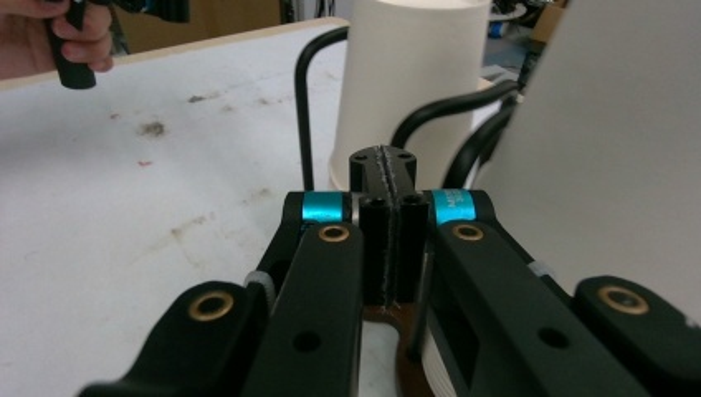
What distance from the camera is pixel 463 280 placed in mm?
61

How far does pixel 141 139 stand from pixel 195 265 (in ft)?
0.551

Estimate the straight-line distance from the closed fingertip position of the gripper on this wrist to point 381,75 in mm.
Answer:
64

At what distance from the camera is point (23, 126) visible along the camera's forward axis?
0.338 m

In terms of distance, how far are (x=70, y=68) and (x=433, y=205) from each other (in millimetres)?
312

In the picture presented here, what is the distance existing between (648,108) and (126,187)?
1.027 ft

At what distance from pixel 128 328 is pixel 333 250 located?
182mm

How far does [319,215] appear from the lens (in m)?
0.087

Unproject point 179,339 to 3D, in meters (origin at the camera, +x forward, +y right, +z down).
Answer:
(0.052, -0.025, 0.021)

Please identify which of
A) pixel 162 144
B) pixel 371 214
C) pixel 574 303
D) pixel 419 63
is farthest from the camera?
pixel 162 144

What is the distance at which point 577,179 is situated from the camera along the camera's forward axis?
0.260ft

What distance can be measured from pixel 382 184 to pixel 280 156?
9.33 inches

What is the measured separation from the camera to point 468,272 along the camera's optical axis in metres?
0.061

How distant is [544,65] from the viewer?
8.5cm

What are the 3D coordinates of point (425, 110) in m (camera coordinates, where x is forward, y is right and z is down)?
(0.125, 0.026, -0.031)

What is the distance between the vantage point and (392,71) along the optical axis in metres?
0.140

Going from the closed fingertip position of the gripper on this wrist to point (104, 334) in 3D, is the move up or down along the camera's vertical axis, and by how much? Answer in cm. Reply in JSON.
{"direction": "down", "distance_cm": 6.7}

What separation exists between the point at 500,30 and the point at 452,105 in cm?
301.0

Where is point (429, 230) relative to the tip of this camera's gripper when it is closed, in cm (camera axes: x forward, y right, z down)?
(-2.8, 1.0, 0.1)

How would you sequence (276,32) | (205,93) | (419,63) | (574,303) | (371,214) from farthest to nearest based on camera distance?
1. (276,32)
2. (205,93)
3. (419,63)
4. (371,214)
5. (574,303)

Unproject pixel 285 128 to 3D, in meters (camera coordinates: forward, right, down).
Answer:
(0.351, -0.063, -0.068)

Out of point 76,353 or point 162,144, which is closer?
point 76,353

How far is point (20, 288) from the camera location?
21.0 centimetres

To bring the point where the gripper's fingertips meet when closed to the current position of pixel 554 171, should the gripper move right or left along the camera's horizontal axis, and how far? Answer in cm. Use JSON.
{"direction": "right", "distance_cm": 3.8}

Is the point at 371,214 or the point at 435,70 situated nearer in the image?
the point at 371,214

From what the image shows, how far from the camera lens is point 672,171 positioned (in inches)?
2.61

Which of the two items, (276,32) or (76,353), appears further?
(276,32)
